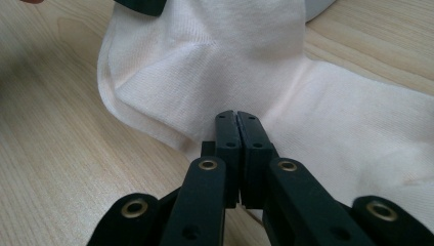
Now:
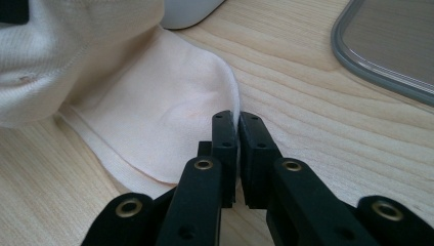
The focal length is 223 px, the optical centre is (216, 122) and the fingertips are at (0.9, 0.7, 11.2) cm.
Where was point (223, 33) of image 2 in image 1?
[337, 37]
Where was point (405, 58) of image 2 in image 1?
out of view
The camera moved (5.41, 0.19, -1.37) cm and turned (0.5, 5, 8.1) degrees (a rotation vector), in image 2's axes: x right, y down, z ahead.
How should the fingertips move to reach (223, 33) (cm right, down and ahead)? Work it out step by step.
In image 1: (337, 37)
Lens distortion: small
Corrected for the turn = (337, 37) rotated by (-0.5, -5, -8.1) degrees = (300, 28)
Disparity in x = 300 - 223 = 77 px
Pixels from centre = 300 - 216 = 84 px
Depth = (focal length * move right - pixels from centre * move ahead) / disparity = (223 * 5.41 - 84 * (-1.37)) / 77 = (1206.43 - (-115.08)) / 77 = 1321.51 / 77 = 17.2 cm
Right of the camera = (x - centre x) * depth / focal length = (223 - 216) * 17.2 / 223 = 0.5 cm
Down from the camera = (y - centre y) * depth / focal length = (33 - 122) * 17.2 / 223 = -6.9 cm
Offset = (right, down, depth) - fingertips = (0.5, -6.9, 17.2) - (0.9, 0.7, 11.2) = (-0.4, -7.6, 6.0) cm
Between the fingers? no
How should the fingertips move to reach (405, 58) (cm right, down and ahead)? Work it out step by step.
In image 1: out of view, so can't triangulate
Estimated depth: about 13.8 cm
Right of the camera = (x - centre x) * depth / focal length = (405 - 216) * 13.8 / 223 = 11.7 cm
Down from the camera = (y - centre y) * depth / focal length = (58 - 122) * 13.8 / 223 = -4.0 cm
Offset = (right, down, depth) - fingertips = (11.7, -4.0, 13.8) - (0.9, 0.7, 11.2) = (10.8, -4.7, 2.6) cm
Between the fingers? no
